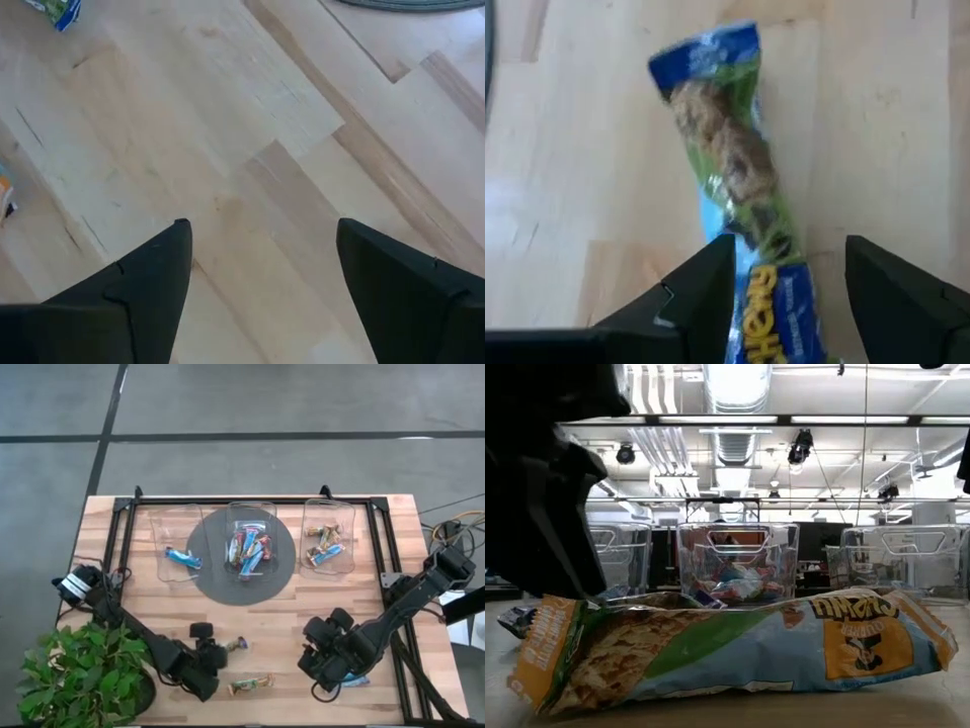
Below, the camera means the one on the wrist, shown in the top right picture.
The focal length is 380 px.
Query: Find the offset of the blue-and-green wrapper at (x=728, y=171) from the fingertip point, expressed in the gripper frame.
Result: I can touch the blue-and-green wrapper at (x=728, y=171) with my fingertips by moving 1.9 centimetres left, 1.7 centimetres up and 2.1 centimetres forward.
